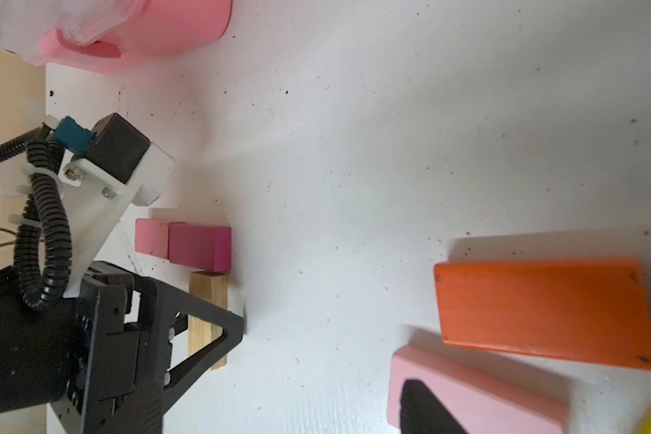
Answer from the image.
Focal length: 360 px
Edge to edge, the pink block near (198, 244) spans 2.9cm.
